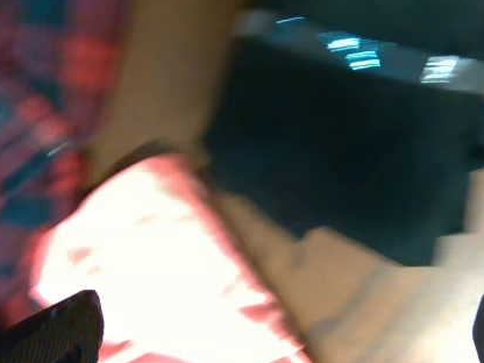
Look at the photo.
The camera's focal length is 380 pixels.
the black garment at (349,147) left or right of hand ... right
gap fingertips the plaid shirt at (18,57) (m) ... 0.25
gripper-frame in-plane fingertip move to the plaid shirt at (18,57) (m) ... left by 0.17 and up by 0.05
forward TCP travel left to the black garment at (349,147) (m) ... 0.10
